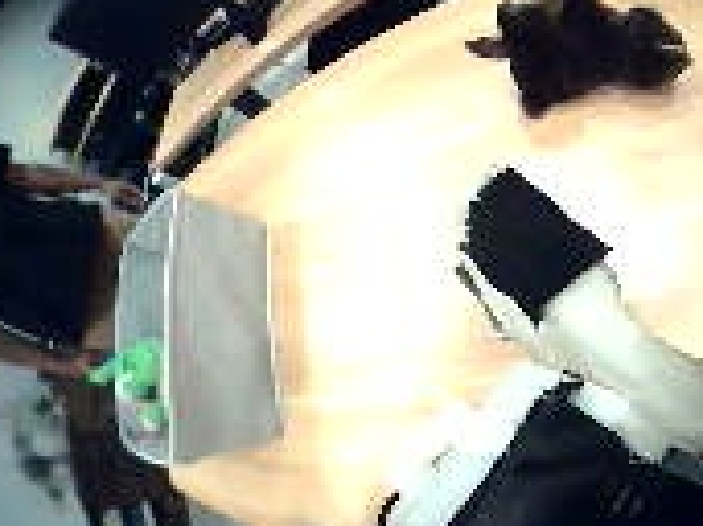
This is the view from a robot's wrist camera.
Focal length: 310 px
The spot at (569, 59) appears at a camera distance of 207 mm.
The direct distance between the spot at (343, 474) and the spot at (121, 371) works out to 377 mm.
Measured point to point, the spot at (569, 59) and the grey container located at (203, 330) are 474 mm apart.
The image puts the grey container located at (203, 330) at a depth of 348 mm.
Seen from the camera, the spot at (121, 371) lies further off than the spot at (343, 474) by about 93 mm.
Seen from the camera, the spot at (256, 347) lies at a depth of 404 mm.
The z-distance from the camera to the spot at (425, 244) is 326 mm.
